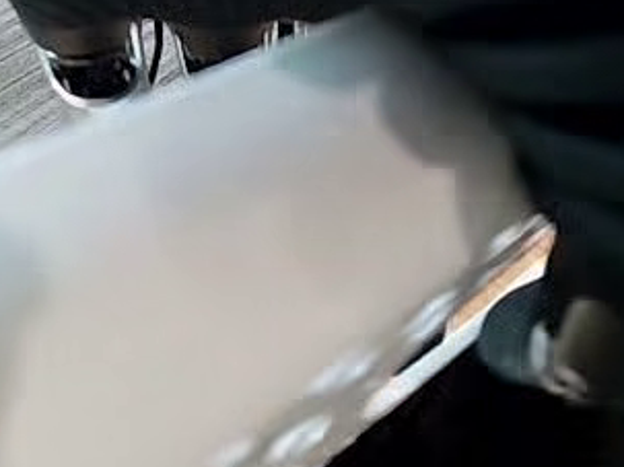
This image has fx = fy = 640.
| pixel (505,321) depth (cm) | 10 |
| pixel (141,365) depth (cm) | 6 |
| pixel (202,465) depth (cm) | 7 |
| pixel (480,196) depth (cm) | 8 |
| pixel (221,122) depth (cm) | 6 |
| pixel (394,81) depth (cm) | 7 |
